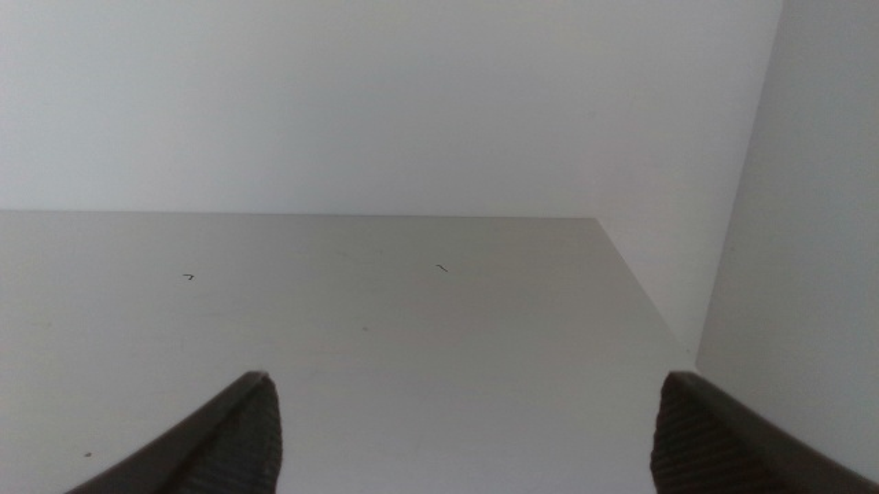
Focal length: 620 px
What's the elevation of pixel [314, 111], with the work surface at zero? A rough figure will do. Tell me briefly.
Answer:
It's 11 centimetres up.
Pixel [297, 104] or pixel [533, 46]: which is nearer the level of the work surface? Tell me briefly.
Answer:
Pixel [297, 104] is lower.
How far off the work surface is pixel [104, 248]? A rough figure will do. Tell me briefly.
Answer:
Its height is 0 centimetres.
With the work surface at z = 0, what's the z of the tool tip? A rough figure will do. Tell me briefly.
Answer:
The tips are 19 centimetres up.
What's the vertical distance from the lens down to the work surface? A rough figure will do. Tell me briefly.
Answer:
The camera is at 27 centimetres.
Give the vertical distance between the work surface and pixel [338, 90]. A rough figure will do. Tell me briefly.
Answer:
It's 13 centimetres up.
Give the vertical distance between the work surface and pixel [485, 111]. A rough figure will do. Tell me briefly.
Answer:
Its height is 11 centimetres.
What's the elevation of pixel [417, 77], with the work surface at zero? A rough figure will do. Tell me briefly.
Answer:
Its height is 14 centimetres.
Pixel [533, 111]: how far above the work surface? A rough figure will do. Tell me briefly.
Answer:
It's 11 centimetres up.
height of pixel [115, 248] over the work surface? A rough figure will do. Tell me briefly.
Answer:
It's 0 centimetres up.
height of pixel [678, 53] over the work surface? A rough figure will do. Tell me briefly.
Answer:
It's 18 centimetres up.
